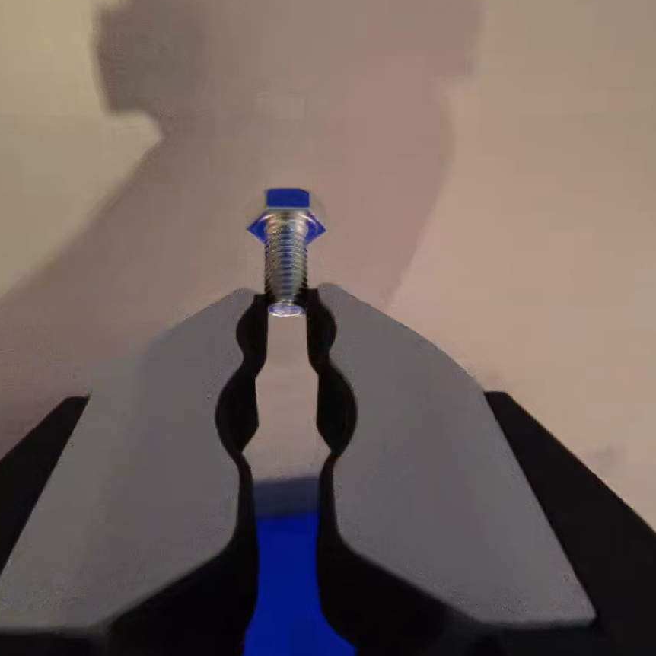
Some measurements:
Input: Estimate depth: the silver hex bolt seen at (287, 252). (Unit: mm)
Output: 131 mm.
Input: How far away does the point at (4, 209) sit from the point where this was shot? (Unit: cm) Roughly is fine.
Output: 17 cm.
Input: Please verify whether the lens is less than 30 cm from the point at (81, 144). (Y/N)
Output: Y.
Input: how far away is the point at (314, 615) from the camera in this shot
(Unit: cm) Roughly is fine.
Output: 24 cm.
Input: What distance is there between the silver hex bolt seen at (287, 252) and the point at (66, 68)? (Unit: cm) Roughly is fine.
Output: 7 cm.
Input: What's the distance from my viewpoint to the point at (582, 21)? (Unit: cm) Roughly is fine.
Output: 17 cm.
